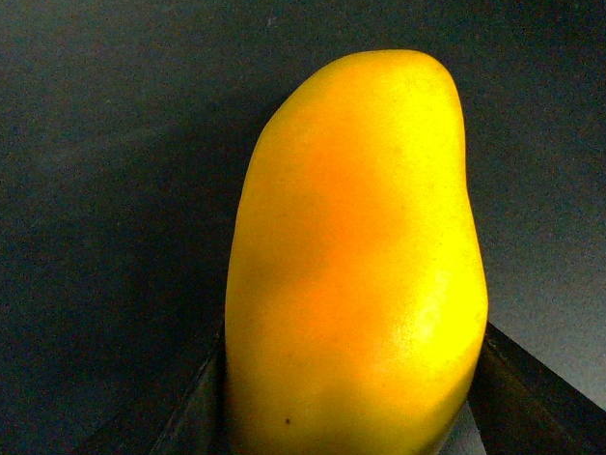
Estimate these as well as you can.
Which object, pixel x=502, y=177 or pixel x=282, y=443, has more distance to the camera?
pixel x=502, y=177
Compare the depth of pixel x=454, y=215 and pixel x=191, y=240. Which is farther?
pixel x=191, y=240
What's the distance between pixel x=391, y=371 and pixel x=191, y=240 in centimeters?
8.3 cm
Say which is nearer to the lens: pixel x=309, y=356 or pixel x=138, y=166.
pixel x=309, y=356
Estimate how far from the lens pixel x=391, y=371 is. Use centimeters.
6.5 cm
How far off is pixel x=282, y=443 from pixel x=502, y=177 in centimeters?
11.2 cm
Tell me how far it is between pixel x=454, y=215 and pixel x=138, y=166. Use centimeters.
10.6 cm
